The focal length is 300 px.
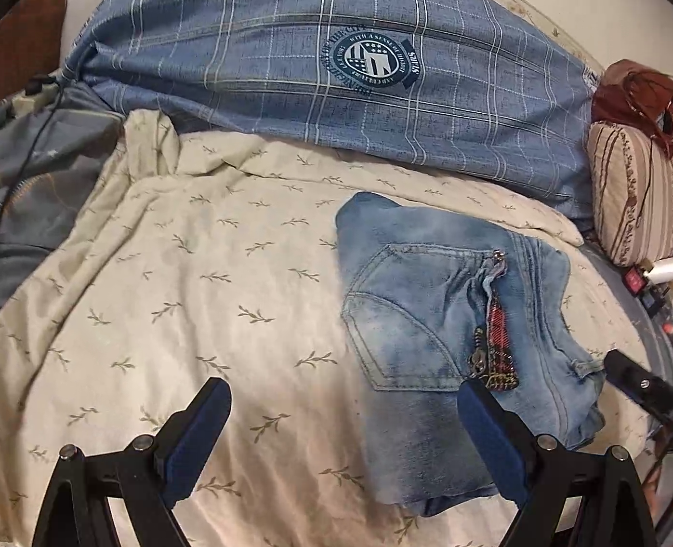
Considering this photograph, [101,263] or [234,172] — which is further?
[234,172]

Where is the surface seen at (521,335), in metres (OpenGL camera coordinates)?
(0.121, -0.038, -0.162)

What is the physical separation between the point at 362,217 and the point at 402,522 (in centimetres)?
21.5

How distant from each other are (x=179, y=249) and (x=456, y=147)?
1.441 ft

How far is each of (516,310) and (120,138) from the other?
510mm

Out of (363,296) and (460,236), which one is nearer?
(363,296)

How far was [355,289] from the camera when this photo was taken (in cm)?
19.2

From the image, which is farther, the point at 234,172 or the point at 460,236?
the point at 234,172

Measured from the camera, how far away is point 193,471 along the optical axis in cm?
6.6

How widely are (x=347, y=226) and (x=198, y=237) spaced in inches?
5.41

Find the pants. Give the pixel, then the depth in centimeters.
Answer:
(445, 329), 15.9 centimeters

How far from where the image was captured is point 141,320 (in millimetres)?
177

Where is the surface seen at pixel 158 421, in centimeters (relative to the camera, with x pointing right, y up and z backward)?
(-10.6, -8.4, -13.4)

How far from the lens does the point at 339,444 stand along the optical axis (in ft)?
0.493

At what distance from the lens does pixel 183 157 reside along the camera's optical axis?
0.340 m

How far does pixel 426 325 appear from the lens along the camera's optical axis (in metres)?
0.160

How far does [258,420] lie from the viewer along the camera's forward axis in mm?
152

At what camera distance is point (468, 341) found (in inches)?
6.07
